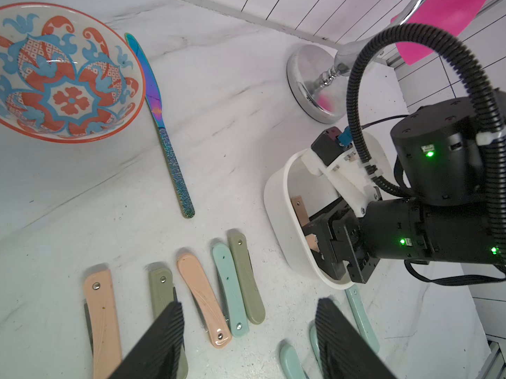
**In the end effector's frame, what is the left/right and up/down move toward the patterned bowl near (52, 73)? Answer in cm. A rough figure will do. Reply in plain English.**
Aligning the claw with the patterned bowl near (52, 73) in the gripper's frame takes 18 cm left and 7 cm up.

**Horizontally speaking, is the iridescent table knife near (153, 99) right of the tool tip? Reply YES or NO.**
NO.

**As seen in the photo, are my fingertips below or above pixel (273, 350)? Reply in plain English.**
In the photo, the fingertips are above pixel (273, 350).

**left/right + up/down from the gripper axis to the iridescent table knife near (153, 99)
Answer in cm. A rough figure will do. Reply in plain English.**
To line the gripper up with the iridescent table knife near (153, 99) in its own frame, it should move 10 cm left and 4 cm up.

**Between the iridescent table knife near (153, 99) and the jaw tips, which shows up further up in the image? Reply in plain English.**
In the image, the iridescent table knife near (153, 99) appears further up.

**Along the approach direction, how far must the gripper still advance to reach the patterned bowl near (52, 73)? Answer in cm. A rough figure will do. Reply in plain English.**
Moving straight along its axis, the tool tip reaches the level of the patterned bowl near (52, 73) after 18 cm.

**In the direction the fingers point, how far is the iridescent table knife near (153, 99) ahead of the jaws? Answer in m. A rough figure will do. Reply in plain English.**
Along the tool axis, the iridescent table knife near (153, 99) sits beyond the tool tip by 0.23 m.

